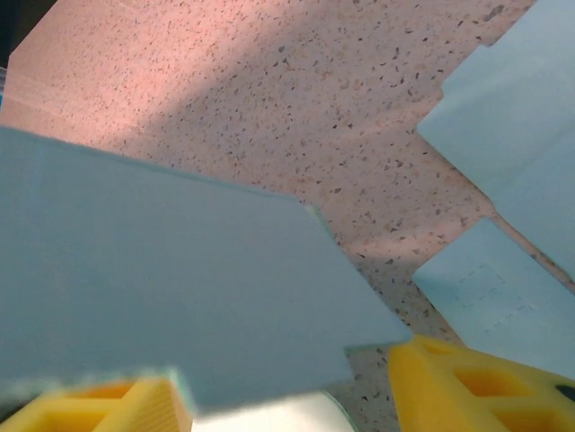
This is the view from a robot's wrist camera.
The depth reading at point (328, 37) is 183 millimetres.
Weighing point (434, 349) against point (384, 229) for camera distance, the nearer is point (434, 349).
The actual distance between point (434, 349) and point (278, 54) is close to 180 millimetres.
